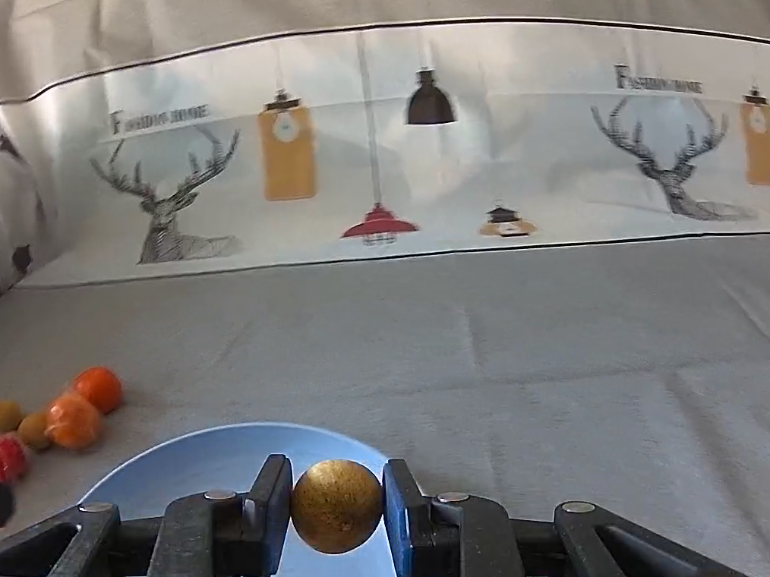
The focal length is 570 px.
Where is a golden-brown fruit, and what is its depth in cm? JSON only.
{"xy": [336, 494], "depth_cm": 12.4}
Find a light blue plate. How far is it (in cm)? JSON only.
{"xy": [222, 457], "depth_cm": 32.0}
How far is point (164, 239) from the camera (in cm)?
63.3
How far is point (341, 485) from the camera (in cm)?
12.5
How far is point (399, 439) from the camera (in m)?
0.343
